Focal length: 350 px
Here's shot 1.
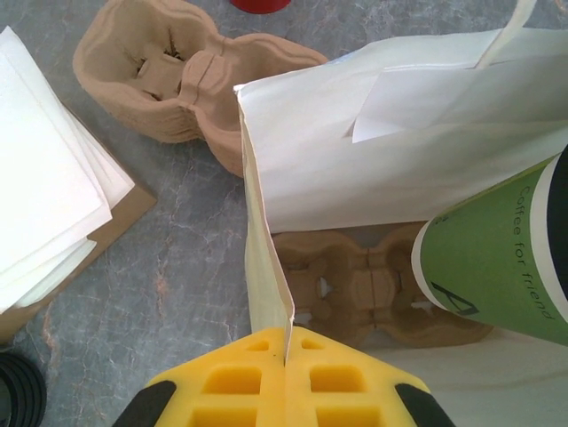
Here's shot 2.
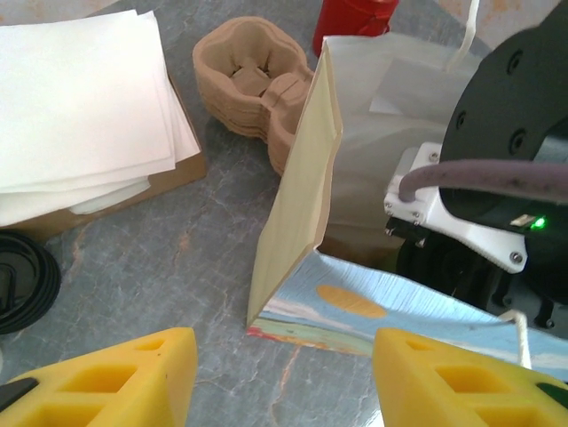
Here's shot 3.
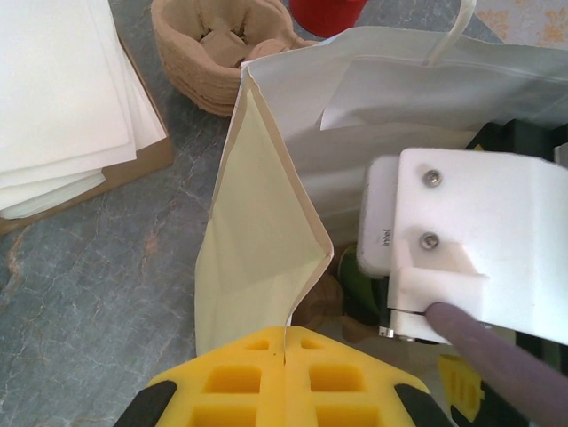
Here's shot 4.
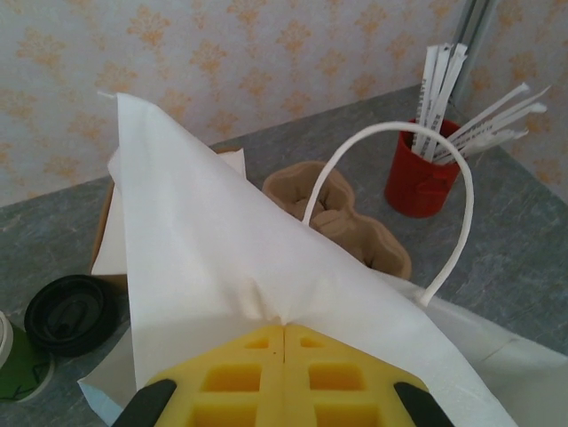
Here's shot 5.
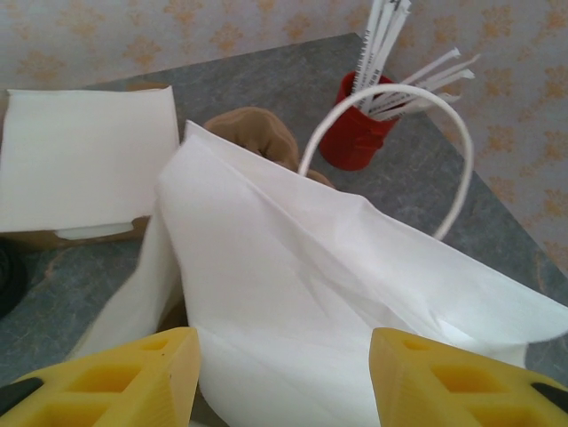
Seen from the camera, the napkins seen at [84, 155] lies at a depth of 41.3 centimetres.
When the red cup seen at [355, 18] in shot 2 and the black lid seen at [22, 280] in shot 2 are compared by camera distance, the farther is the red cup.
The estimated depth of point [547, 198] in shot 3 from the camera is 10.1 centimetres.
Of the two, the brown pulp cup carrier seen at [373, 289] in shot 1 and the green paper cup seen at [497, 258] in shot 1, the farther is the brown pulp cup carrier.
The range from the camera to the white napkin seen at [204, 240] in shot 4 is 9.5 centimetres.
